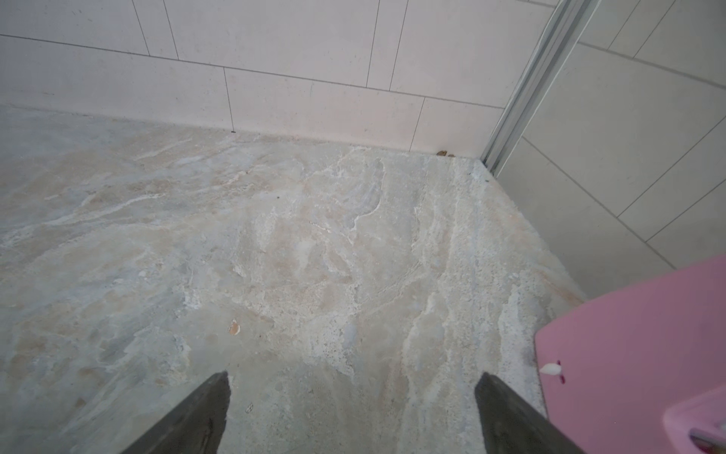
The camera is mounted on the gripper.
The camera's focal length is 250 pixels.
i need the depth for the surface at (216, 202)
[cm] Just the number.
28.2
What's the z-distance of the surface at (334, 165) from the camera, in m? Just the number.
0.368
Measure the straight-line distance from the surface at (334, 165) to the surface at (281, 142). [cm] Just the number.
9.6
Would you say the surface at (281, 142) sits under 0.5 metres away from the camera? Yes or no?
yes
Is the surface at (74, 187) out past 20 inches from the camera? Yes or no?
no
